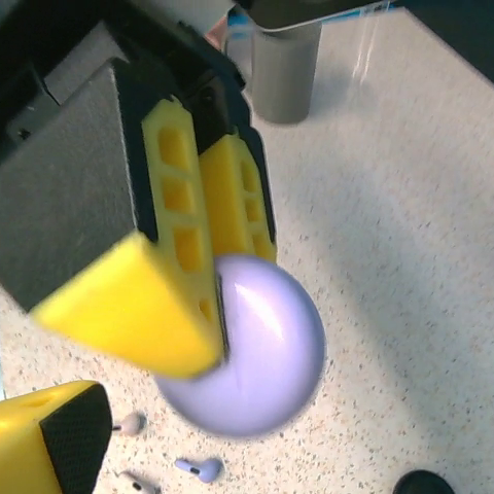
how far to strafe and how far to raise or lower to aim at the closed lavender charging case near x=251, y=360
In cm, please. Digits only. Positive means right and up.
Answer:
(-1.3, 0.7)
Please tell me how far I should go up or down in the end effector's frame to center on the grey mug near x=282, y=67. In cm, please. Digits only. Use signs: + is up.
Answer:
5.8
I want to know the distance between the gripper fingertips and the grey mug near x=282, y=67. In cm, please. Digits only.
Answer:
43.6
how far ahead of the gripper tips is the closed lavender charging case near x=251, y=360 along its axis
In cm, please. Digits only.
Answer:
0.6
